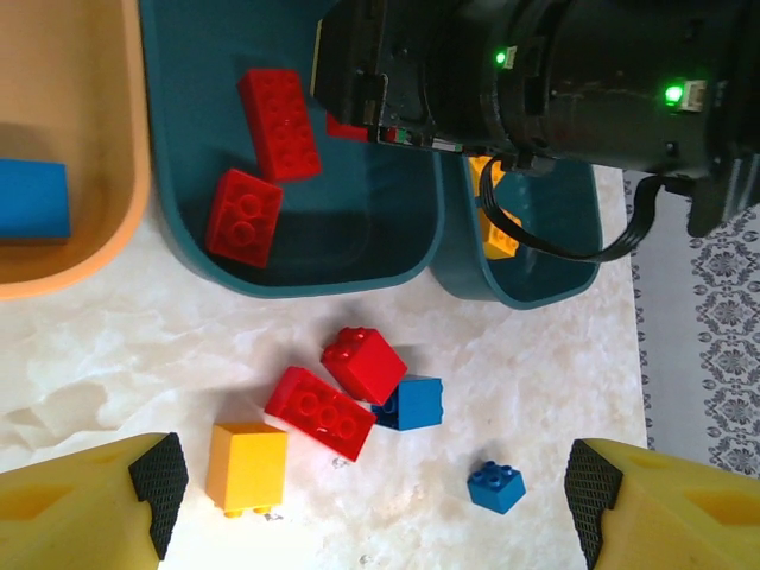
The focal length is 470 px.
**Question:** To start with the leftmost of the two items in the image, which should the arm pick up, the blue lego at pixel 496,487 or the blue brick at pixel 32,187?
**Answer:** the blue brick

**Question:** If a depth image from this camera shows near things brighter, would the blue lego at pixel 496,487 appear brighter than the blue brick at pixel 32,187?
**Answer:** no

**Question:** For an observer opposite the camera and looking at it, does the blue lego at pixel 496,487 appear to the right of the blue brick at pixel 32,187?
**Answer:** no

**Question:** Assuming identical actual sizes, which would cover more pixels: the blue brick at pixel 32,187 or the blue lego at pixel 496,487?
**Answer:** the blue brick

